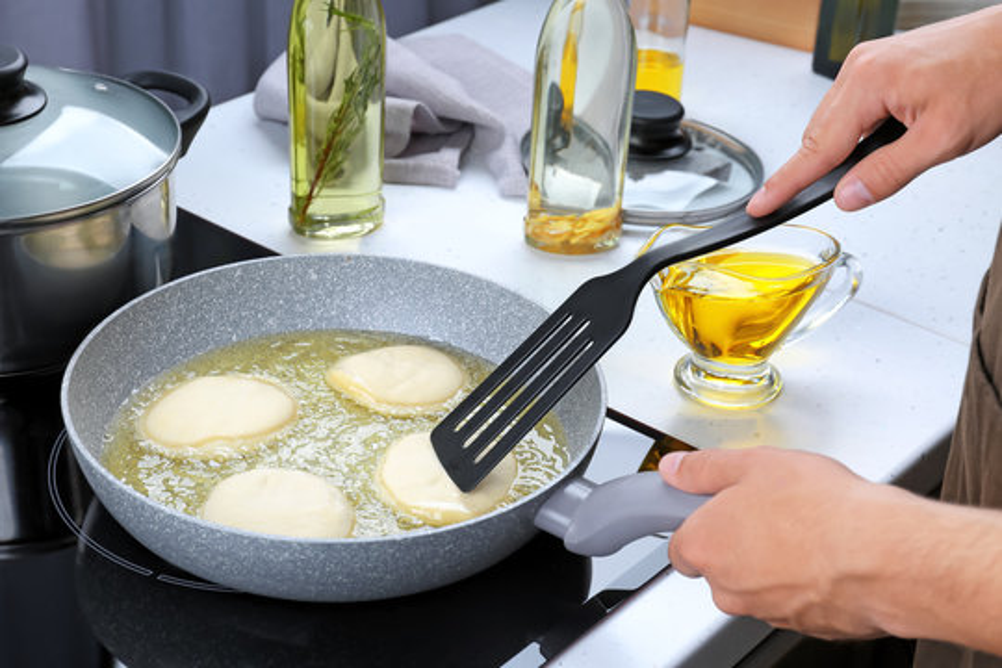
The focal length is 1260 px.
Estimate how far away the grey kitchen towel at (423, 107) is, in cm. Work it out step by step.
Opposite edges: (255, 87), (530, 122)
Physical size ≈ 29.5 cm
Size in pixels = √((530 − 255)² + (122 − 87)²) = 277 px
Depth = focal length × physical size ÷ size in pixels = 1260 × 29.5 ÷ 277 = 134.2 cm
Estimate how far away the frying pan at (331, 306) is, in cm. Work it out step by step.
Opposite edges: (64, 425), (604, 425)
Physical size ≈ 38.4 cm
Size in pixels = 604 − 64 = 540 px
Depth = focal length × physical size ÷ size in pixels = 1260 × 38.4 ÷ 540 = 89.6 cm
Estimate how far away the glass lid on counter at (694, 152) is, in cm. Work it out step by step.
Opposite edges: (626, 170), (765, 170)
Physical size ≈ 14.5 cm
Size in pixels = 765 − 626 = 139 px
Depth = focal length × physical size ÷ size in pixels = 1260 × 14.5 ÷ 139 = 131.4 cm
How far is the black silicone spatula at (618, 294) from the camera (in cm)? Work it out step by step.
Opposite edges: (451, 476), (892, 118)
Physical size ≈ 35.7 cm
Size in pixels = √((892 − 451)² + (476 − 118)²) = 568 px
Depth = focal length × physical size ÷ size in pixels = 1260 × 35.7 ÷ 568 = 79.2 cm
